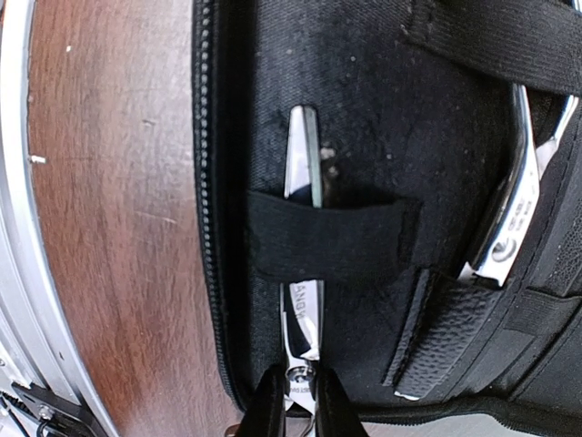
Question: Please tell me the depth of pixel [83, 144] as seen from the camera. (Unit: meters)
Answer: About 0.064 meters.

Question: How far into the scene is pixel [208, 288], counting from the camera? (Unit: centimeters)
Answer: About 7.1 centimeters.

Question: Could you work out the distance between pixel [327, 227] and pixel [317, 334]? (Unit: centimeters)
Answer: About 3.6 centimeters.

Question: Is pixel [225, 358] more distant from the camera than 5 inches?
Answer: Nope.

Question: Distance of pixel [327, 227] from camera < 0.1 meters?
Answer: Yep.

